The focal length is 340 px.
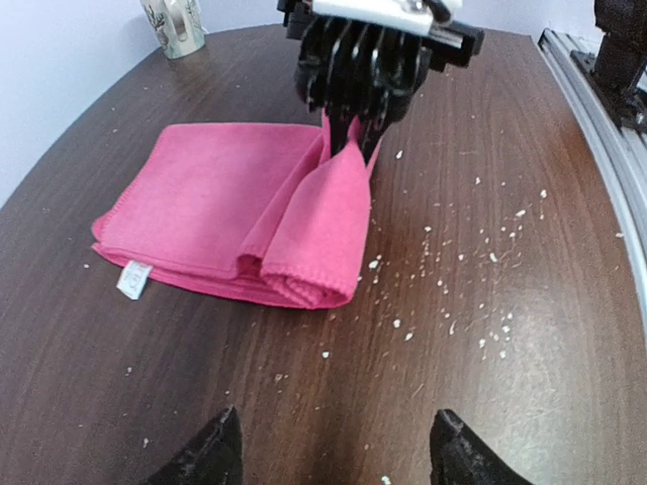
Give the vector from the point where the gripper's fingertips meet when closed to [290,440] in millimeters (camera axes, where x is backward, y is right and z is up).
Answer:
(-57, -22, -39)

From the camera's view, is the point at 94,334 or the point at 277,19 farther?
the point at 277,19

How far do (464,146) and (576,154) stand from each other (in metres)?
0.11

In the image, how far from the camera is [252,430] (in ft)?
0.51

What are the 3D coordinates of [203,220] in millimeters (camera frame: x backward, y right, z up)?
(-228, -90, 23)

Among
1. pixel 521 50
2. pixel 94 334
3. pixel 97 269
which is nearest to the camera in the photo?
pixel 94 334

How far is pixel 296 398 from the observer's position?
0.533 feet

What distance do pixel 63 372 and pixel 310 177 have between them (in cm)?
21.9

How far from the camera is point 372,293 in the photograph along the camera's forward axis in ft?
0.63

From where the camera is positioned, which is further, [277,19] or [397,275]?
[277,19]

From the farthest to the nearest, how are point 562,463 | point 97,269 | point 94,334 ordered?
point 97,269, point 94,334, point 562,463

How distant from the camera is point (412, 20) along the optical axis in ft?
0.25

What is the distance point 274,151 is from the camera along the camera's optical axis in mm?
262

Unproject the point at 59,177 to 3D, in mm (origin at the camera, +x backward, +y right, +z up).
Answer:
(-324, -341, 95)

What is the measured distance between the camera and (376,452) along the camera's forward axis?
5.62 inches

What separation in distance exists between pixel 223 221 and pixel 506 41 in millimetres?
474

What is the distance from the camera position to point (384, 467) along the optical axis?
5.42 inches

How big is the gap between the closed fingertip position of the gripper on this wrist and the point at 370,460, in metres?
0.07

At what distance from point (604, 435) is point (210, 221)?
27.9 centimetres

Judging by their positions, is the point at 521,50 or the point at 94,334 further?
the point at 521,50

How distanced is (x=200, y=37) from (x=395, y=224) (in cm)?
52.1

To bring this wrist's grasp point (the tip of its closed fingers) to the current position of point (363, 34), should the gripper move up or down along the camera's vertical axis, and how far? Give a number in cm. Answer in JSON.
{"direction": "up", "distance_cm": 10.9}

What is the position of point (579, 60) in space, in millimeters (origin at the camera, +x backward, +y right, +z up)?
(-338, 349, 272)

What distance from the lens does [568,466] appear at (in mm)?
120

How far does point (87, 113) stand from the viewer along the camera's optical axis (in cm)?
42.2

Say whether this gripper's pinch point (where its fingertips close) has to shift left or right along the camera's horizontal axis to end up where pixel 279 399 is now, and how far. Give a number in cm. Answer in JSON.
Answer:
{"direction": "left", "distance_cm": 2.8}

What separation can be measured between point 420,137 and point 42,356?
1.158 ft
